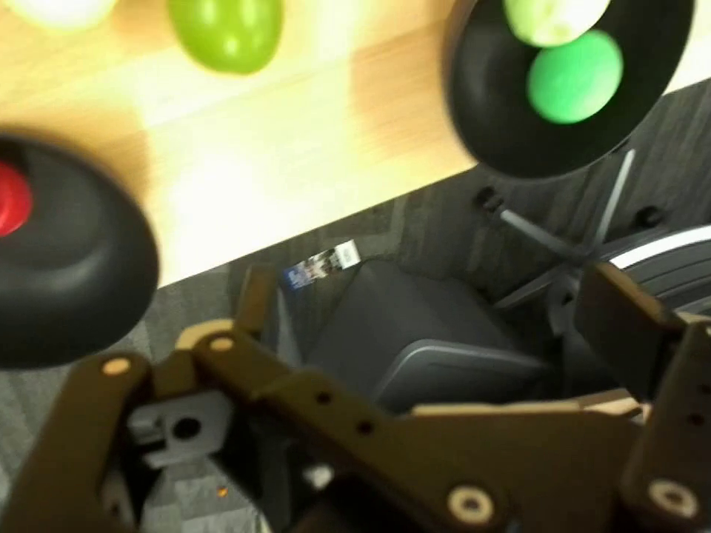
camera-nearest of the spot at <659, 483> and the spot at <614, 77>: The spot at <659, 483>.
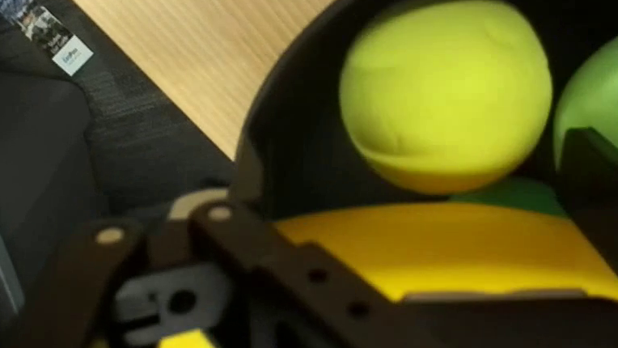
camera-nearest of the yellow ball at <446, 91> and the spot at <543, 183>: The yellow ball at <446, 91>.
